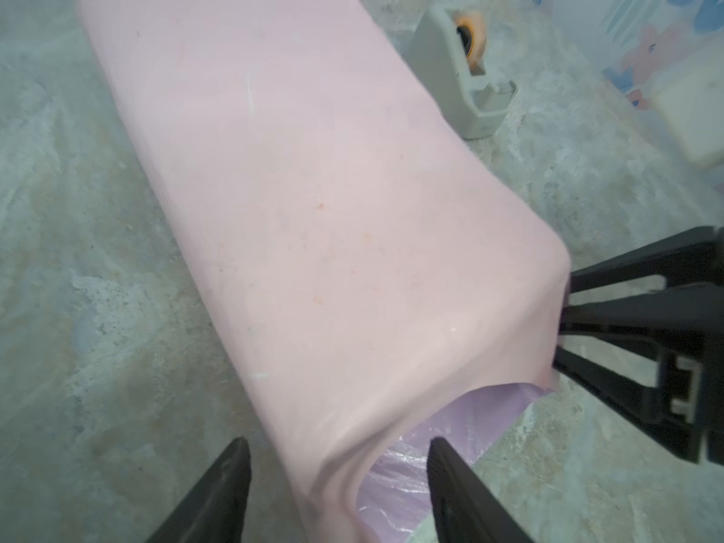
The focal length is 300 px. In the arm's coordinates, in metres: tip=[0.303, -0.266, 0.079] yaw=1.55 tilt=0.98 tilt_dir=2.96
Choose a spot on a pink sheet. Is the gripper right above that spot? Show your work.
Pink sheet: pixel (377, 270)
Where the gripper would land: (339, 454)
Error right in the picture ≈ 0.011 m
Error up in the picture ≈ 0.055 m
Picture right, in the arm's axes = (cos(yaw), sin(yaw)) = (cos(1.55), sin(1.55)) = (0.021, 1.000)
Picture up, in the arm's axes = (-sin(yaw), cos(yaw)) = (-1.000, 0.021)
Move = error right * picture right + error up * picture up = 0.011 * (0.021, 1.000) + 0.055 * (-1.000, 0.021) = (-0.055, 0.012) m
Target = tip + move = (0.303, -0.266) + (-0.055, 0.012) = (0.248, -0.254) m
Distance to move = sqrt((-0.055)^2 + 0.012^2) = 0.056 m
Lined up (within 0.02 m)? 0.056 >= 0.02, so no
